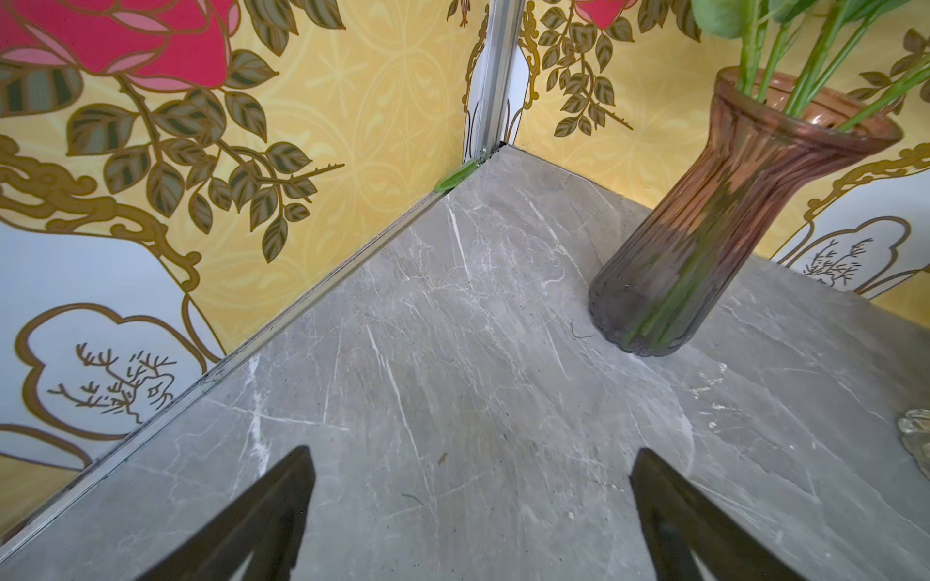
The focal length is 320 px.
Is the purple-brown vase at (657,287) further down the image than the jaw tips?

No.

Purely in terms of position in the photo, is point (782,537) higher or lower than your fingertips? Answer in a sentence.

In the photo, point (782,537) appears lower than the fingertips.

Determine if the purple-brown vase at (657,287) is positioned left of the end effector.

No

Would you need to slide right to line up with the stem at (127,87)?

No

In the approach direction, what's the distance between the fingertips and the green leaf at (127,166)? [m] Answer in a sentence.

The along-axis distance from the fingertips to the green leaf at (127,166) works out to 0.143 meters.

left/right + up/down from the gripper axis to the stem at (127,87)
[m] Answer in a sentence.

The in-plane displacement from the gripper axis to the stem at (127,87) amounts to 0.191 meters to the left and 0.097 meters up.

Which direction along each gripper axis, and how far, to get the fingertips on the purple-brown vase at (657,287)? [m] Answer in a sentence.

In the end effector's own frame, reaching the purple-brown vase at (657,287) takes a move of 0.159 meters to the right, 0.038 meters down and 0.178 meters forward.

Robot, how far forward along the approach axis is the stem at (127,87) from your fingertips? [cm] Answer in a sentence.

The axial distance from the jaws to the stem at (127,87) is 14.6 centimeters.

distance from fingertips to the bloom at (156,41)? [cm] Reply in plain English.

Straight-line range from the fingertips to the bloom at (156,41): 26.6 centimeters.

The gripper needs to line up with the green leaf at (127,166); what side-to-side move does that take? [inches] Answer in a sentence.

To line the gripper up with the green leaf at (127,166), it needs to move 8.1 inches to the left.

